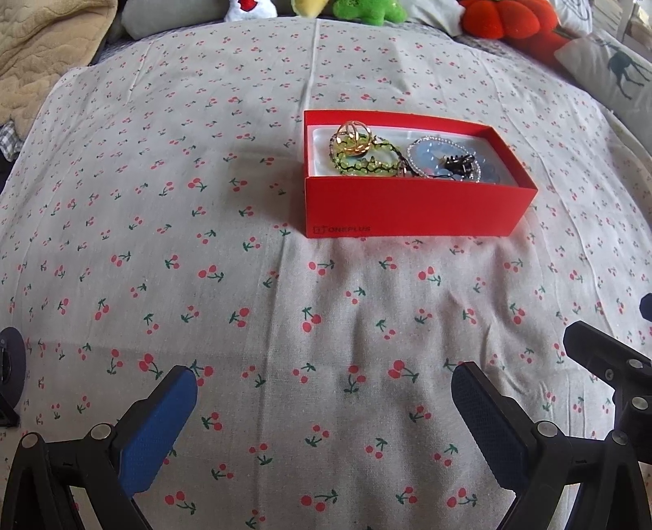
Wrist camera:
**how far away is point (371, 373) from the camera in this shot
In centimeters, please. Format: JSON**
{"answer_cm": 16.8}

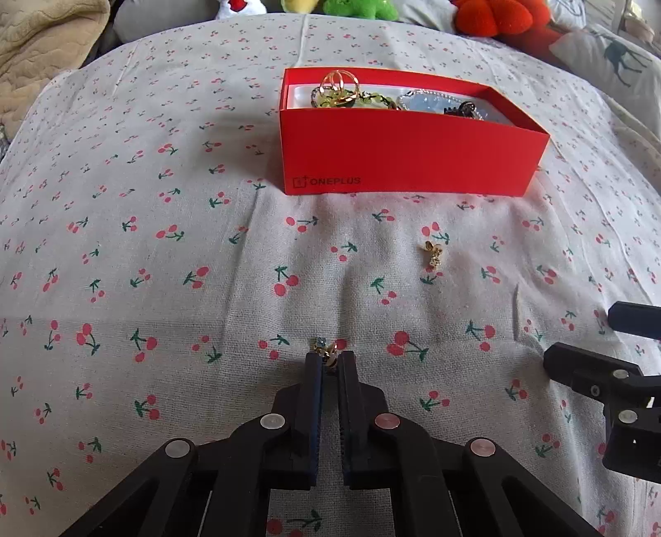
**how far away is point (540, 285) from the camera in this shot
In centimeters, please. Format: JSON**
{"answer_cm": 14.6}

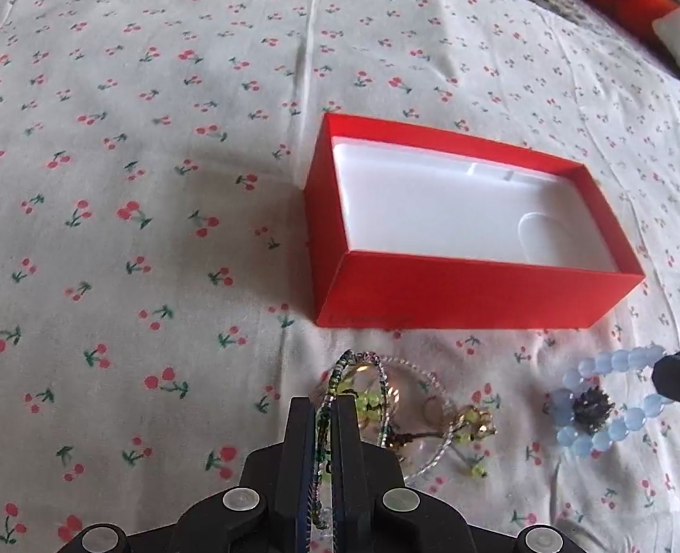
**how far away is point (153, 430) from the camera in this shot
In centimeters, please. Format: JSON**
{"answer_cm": 16.3}

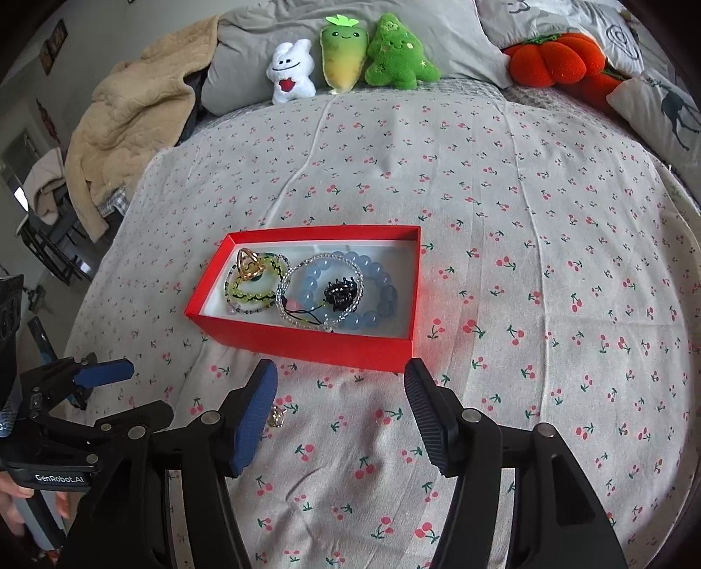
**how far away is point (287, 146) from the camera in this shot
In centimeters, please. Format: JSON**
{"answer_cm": 38.9}

